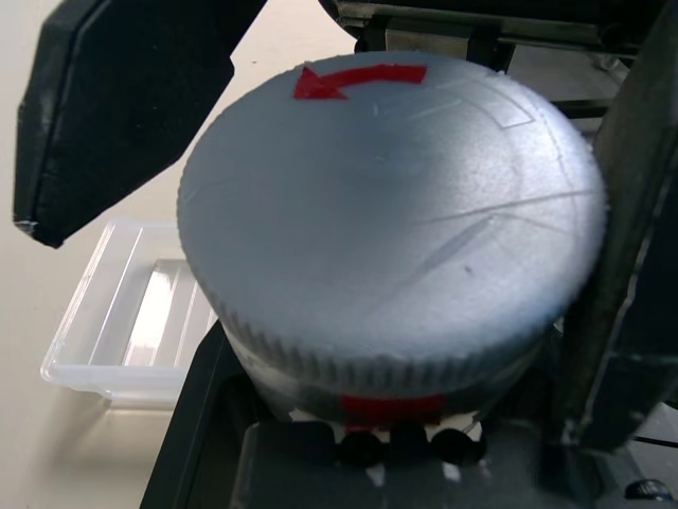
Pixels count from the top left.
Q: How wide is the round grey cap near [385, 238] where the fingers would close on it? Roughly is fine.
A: 6 cm.
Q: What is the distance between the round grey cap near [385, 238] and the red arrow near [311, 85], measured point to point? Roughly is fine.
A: 3 cm.
